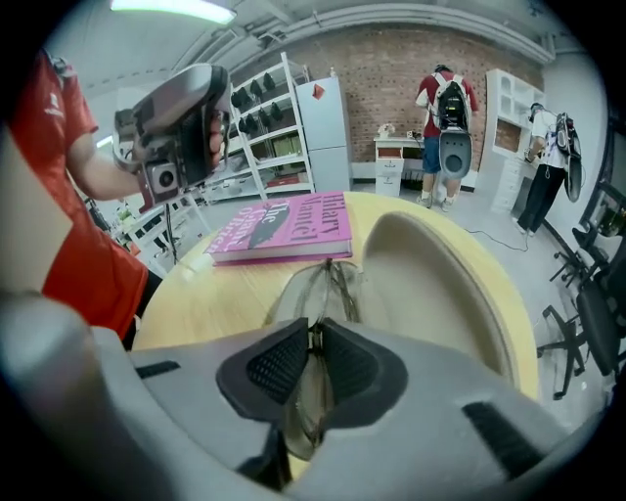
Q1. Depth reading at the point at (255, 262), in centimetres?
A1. 22 centimetres from the camera.

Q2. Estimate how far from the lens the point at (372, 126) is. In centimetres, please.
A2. Close to 178 centimetres.

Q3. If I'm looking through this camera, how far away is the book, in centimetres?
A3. About 22 centimetres.

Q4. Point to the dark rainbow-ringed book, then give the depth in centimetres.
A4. I don't see any dark rainbow-ringed book in this image.

